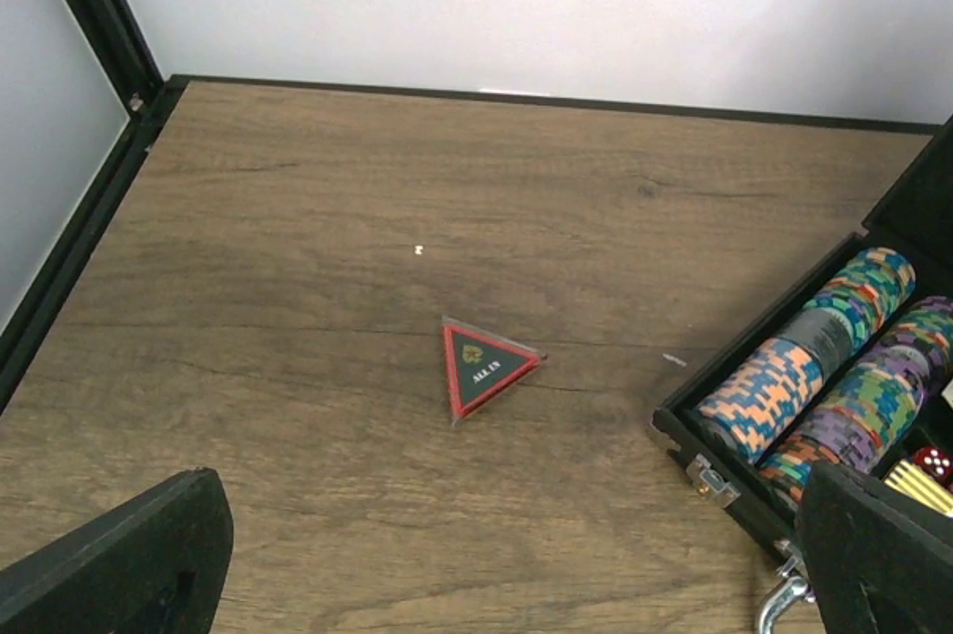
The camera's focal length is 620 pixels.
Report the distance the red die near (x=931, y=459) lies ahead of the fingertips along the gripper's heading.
It's 7.4 inches.
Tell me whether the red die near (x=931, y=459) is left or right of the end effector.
Going by the photo, right.
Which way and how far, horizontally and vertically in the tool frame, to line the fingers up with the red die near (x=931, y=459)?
It's 8.9 inches to the right and 6.1 inches down in the gripper's frame.
